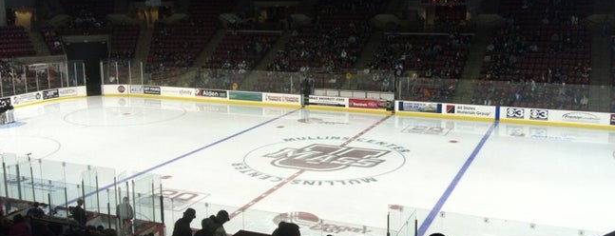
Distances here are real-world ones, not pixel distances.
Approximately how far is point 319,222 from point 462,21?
1077 inches

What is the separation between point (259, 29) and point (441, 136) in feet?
57.9

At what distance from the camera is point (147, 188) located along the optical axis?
10569 millimetres

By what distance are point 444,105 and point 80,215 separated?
1885 centimetres

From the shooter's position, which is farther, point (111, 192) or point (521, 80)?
point (521, 80)

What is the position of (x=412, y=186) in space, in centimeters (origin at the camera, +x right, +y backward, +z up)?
(253, -1610, -164)

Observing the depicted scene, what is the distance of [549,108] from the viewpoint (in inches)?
969

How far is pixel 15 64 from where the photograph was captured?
32110 millimetres

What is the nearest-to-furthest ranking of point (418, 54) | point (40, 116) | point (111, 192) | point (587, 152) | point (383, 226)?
point (111, 192)
point (383, 226)
point (587, 152)
point (40, 116)
point (418, 54)

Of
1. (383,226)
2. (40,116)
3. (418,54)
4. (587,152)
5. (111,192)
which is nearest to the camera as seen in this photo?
(111,192)

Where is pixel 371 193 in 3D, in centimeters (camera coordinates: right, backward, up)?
(147, -1541, -175)

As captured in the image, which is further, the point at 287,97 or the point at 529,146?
the point at 287,97

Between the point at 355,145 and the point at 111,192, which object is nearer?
the point at 111,192

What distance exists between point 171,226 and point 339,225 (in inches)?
115

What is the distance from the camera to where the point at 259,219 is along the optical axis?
9.70 m

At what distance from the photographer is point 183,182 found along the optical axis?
16299 millimetres

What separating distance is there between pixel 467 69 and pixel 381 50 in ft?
14.6

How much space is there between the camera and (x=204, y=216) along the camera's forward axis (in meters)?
10.3

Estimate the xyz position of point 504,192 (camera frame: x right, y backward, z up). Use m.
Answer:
(4.59, -15.57, -1.74)

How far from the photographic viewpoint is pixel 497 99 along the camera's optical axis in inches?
1000

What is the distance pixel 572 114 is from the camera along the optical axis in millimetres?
24144

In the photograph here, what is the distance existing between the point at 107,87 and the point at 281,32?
9745 mm

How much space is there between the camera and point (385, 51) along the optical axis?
32.1 m
